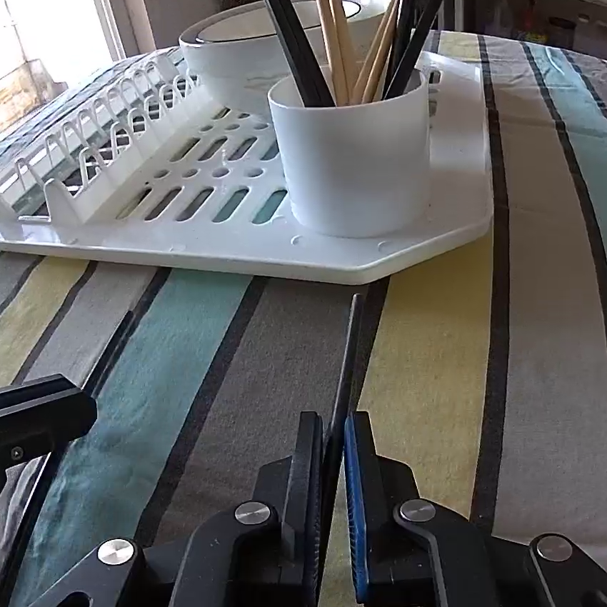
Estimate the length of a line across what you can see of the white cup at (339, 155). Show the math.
Physical size ≈ 6.2 cm
Endpoints: (280, 158), (429, 151)
Size in the image = √((429 − 280)² + (158 − 151)²) = 149 px
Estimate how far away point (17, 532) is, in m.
0.123
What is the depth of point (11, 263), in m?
0.232
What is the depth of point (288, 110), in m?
0.152
